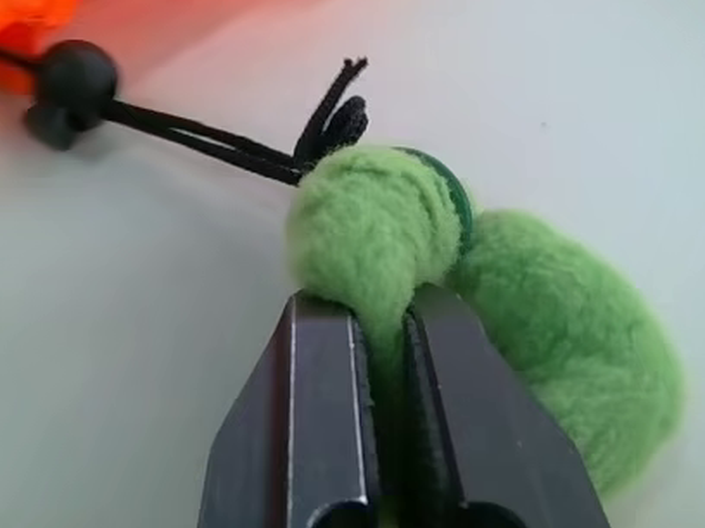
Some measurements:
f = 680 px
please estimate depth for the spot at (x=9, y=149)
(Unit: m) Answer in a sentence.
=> The distance from the camera to the spot at (x=9, y=149) is 0.115 m.
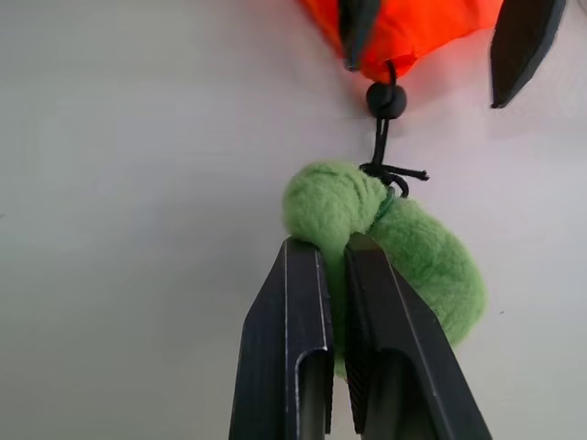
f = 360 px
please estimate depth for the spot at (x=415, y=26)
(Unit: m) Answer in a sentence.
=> The distance from the camera to the spot at (x=415, y=26) is 0.153 m.
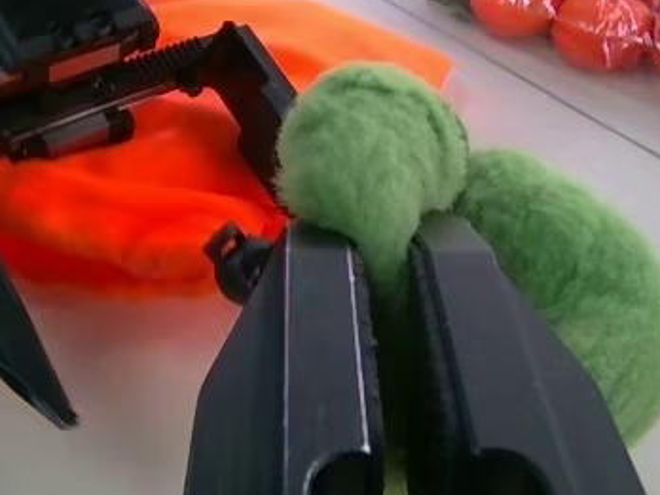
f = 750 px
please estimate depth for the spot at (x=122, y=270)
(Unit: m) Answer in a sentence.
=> The distance from the camera to the spot at (x=122, y=270) is 0.209 m.
